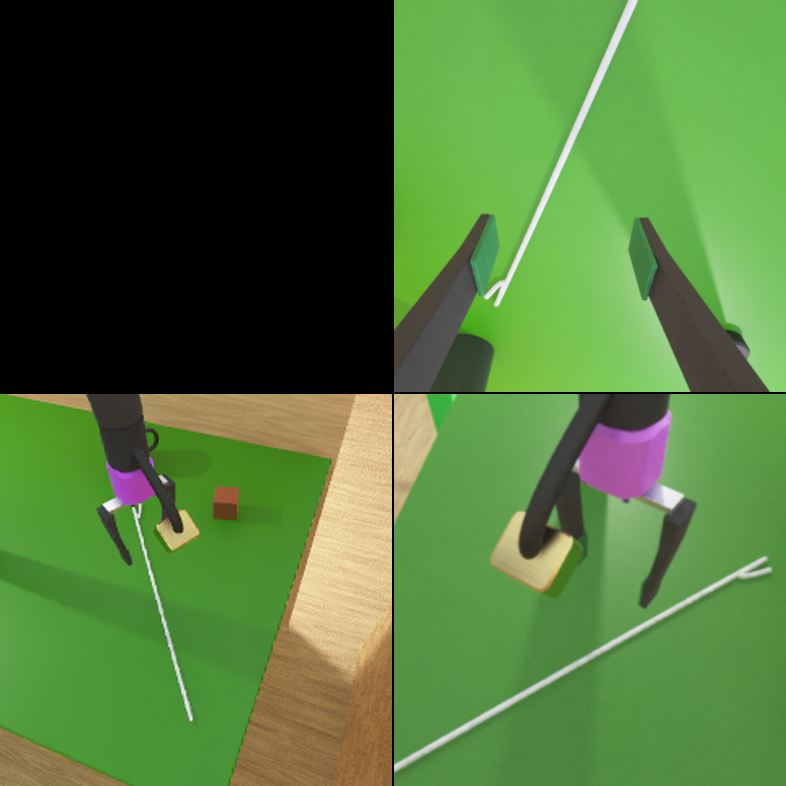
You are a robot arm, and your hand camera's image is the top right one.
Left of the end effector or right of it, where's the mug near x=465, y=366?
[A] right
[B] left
B
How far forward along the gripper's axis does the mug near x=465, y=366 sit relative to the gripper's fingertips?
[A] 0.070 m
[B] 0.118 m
A
